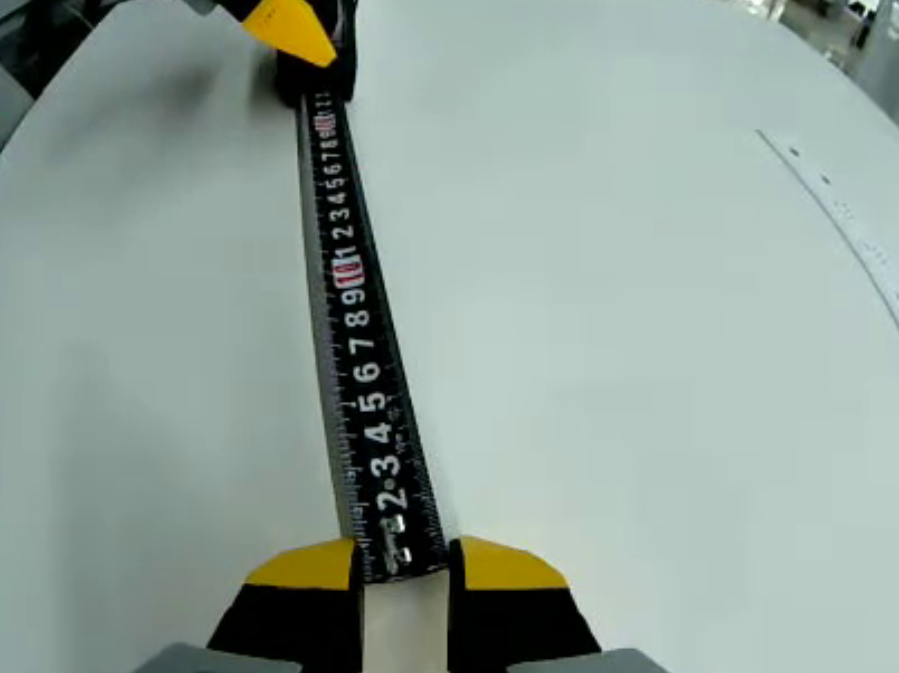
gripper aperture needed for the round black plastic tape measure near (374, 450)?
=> I'd estimate 2.6 centimeters.
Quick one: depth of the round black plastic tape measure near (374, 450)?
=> 12.7 centimeters, roughly.
